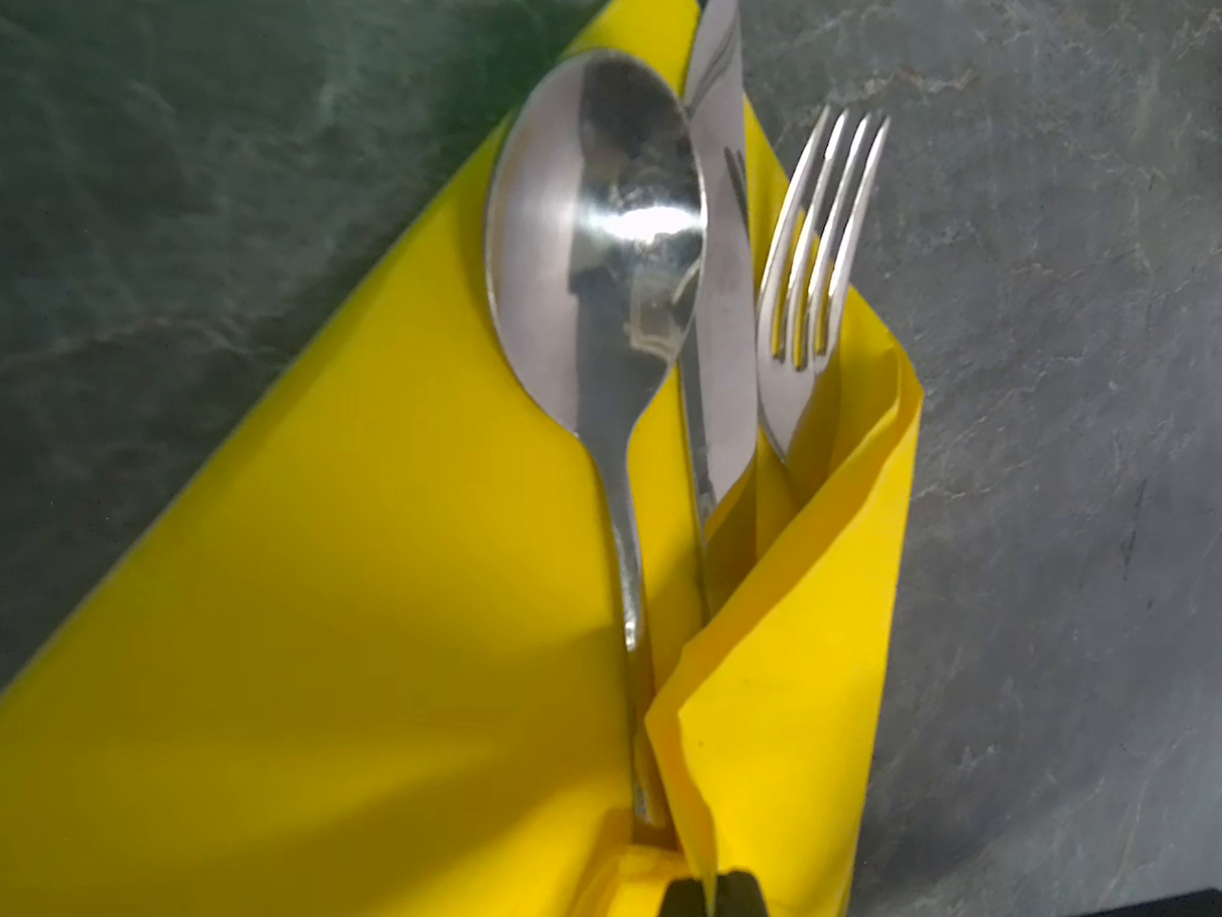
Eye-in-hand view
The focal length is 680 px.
Query: closer one? the spoon near (594,224) / the fork near (808,266)
Result: the spoon
Query: What's your best estimate of how long the fork near (808,266) is? No need to be exact. Write numbers in words.
Result: six centimetres
Query: What's the range from the camera to the knife near (721,346)? No need to be exact. Write numbers in words.
Result: twelve centimetres
